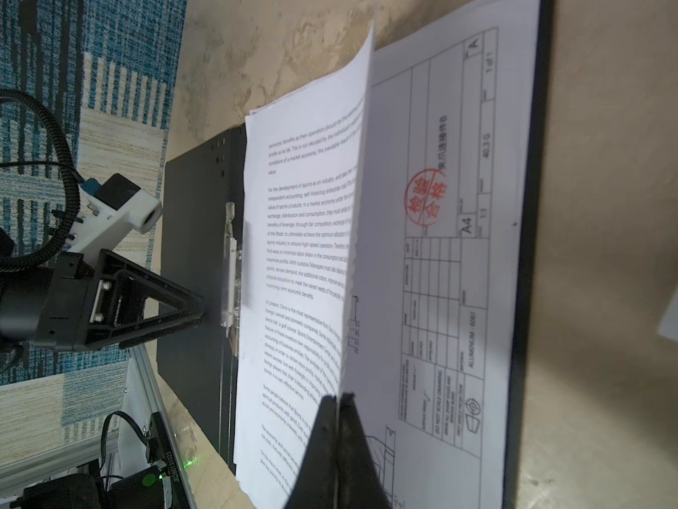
Prompt: The point at column 95, row 390 — depth?
Response: 59.7 cm

Prompt: How far does the point at column 440, row 401 lie from the point of view of this shot?
Response: 13.4 cm

Prompt: what is distance of the point at column 468, row 48 to the camera
Response: 12.6 cm

Prompt: Ranking the drawing sheet at pixel column 453, row 264 and the top printed sheet at pixel column 308, row 242 by distance from the camera, which comes out farther?
Response: the top printed sheet

Prompt: From the camera, how far is the point at column 641, row 68?
Response: 9.0 cm

